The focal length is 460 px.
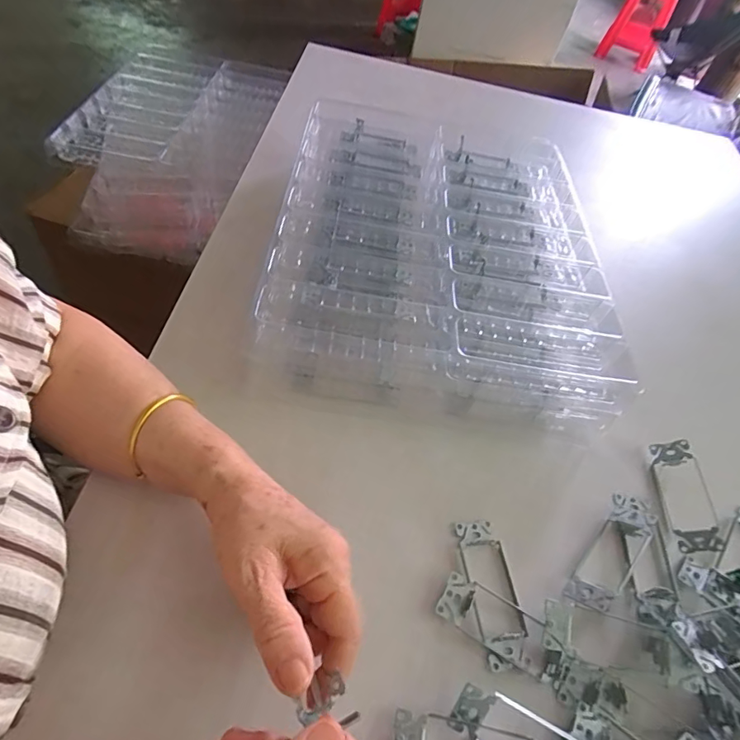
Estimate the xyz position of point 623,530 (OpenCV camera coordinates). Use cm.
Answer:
(22.0, 13.9, 40.4)

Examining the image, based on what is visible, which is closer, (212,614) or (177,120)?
(212,614)

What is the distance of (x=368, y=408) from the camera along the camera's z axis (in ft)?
1.43

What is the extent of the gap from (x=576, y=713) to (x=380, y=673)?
0.14 meters

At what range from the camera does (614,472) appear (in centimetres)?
44.4

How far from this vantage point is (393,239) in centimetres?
50.5

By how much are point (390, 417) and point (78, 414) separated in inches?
10.02

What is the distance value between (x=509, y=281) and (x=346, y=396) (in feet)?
0.70

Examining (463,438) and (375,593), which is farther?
(463,438)

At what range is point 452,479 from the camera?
41.3 cm

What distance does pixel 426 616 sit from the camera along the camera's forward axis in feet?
1.13

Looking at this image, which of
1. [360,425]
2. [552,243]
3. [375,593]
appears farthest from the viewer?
[552,243]

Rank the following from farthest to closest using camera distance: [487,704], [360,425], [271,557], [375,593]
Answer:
[360,425] > [375,593] > [487,704] > [271,557]

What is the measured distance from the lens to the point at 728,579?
0.39 meters

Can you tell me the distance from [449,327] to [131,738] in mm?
376

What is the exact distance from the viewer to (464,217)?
20.89 inches

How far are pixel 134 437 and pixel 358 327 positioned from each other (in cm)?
19.9

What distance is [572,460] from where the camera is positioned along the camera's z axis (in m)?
0.45

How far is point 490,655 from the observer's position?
0.33 metres

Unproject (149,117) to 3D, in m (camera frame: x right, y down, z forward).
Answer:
(-0.397, -0.453, 0.835)

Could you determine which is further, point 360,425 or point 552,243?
point 552,243

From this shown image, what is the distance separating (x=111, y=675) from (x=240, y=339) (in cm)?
29.4

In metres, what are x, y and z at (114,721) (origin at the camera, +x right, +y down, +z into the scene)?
(-0.158, 0.217, 0.287)
